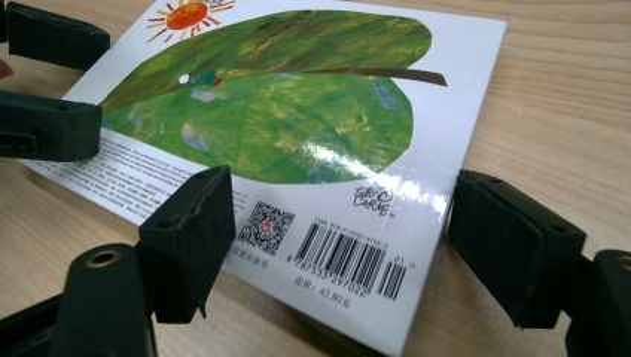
Question: Does the spot at [423, 33] appear closer to the camera than the barcode at [350, 261] in this picture? Write 1 for yes and 0 for no.
Answer: 0

Question: What's the depth of the spot at [482, 262] in this frame? Use a full sentence.
Answer: The distance from the camera to the spot at [482, 262] is 8.0 cm.

Question: Give me the range from the camera to the spot at [283, 73]. Use a full sentence.
Answer: The spot at [283, 73] appears at a camera distance of 13.0 cm.

Question: What's the depth to the spot at [191, 60]? Use a full sentence.
Answer: Measured from the camera, the spot at [191, 60] is 15.1 cm away.

Question: What distance separates the spot at [57, 34] from the camera? Use a full sentence.
Answer: The distance from the camera to the spot at [57, 34] is 15.8 cm.

